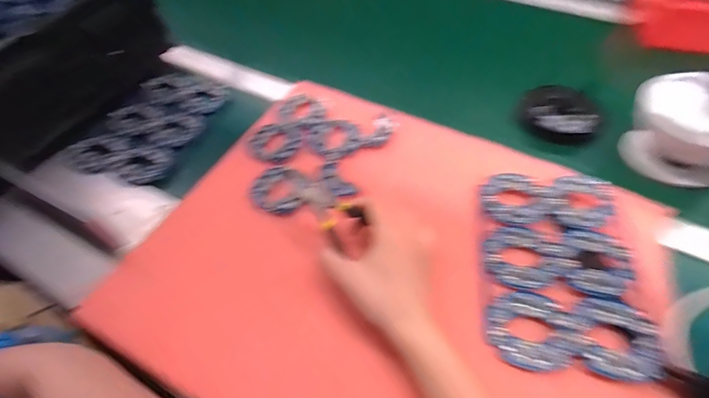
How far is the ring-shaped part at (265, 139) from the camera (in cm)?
47.9
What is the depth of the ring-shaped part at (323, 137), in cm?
47.8
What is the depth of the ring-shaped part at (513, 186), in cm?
40.9
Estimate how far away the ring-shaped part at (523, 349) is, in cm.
32.6
